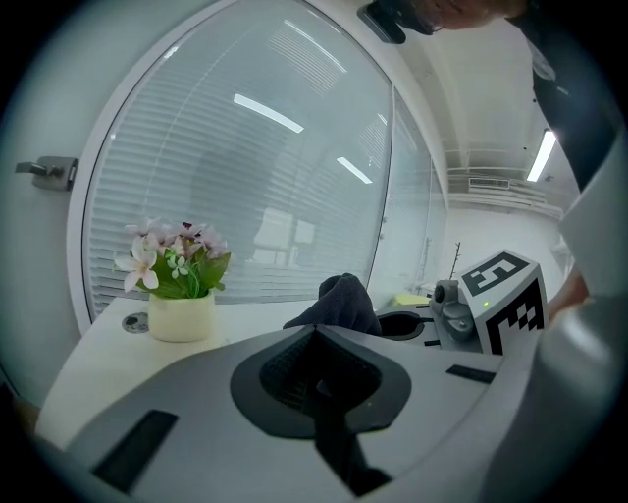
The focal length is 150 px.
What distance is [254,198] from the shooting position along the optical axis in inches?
14.51

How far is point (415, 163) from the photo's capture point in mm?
965

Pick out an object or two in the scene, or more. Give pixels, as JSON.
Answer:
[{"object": "cream flower pot", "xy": [180, 317]}]

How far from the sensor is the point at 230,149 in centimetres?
30.0

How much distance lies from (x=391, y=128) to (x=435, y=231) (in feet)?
4.725

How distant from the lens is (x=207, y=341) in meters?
0.198

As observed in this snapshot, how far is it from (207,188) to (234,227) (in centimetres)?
11.7

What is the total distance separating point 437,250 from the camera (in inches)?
68.38

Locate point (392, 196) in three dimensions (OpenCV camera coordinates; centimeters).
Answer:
(46.0, -32.4, 76.3)

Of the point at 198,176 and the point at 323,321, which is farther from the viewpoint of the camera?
the point at 198,176

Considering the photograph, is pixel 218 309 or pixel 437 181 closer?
pixel 218 309

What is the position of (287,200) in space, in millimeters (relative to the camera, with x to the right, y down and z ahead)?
(-78, -157, 425)

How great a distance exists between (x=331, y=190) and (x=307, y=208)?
0.127 m

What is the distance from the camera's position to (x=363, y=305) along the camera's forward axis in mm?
134

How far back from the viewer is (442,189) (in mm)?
1638

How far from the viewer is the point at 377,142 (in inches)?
24.71

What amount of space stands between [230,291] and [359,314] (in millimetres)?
367

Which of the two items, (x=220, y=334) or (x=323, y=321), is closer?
(x=323, y=321)
